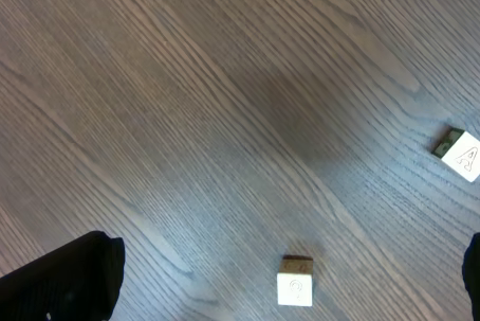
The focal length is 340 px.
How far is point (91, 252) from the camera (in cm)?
8.3
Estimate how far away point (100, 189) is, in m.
0.354
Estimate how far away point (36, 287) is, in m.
0.066
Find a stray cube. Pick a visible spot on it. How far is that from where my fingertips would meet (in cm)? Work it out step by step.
Where the fingertips would meet: pixel (277, 252), depth ≈ 9.5 cm
Stray cube: pixel (294, 277), depth ≈ 30.1 cm
Ahead = object depth − fingertip depth = 30.1 − 9.5 = 20.6 cm
Right of the fingertips ≈ 1.3 cm
Down from the fingertips ≈ 9.4 cm
Distance = √(ahead² + right² + down²) = √(20.6² + 1.3² + 9.4²) = 22.7 cm
